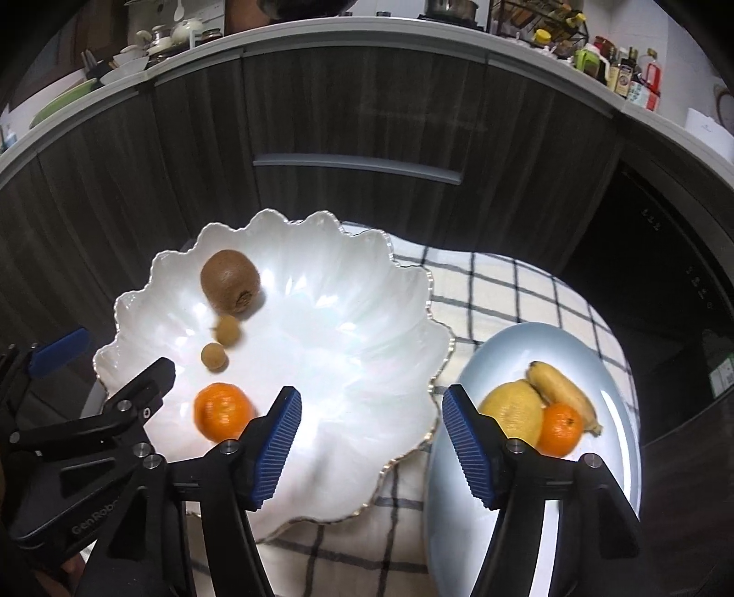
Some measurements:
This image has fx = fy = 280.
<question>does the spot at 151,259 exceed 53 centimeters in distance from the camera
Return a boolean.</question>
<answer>true</answer>
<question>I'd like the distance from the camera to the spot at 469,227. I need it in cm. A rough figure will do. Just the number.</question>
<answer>77</answer>
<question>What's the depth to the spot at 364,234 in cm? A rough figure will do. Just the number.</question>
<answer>26</answer>
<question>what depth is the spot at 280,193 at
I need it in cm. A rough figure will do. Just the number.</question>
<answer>78</answer>
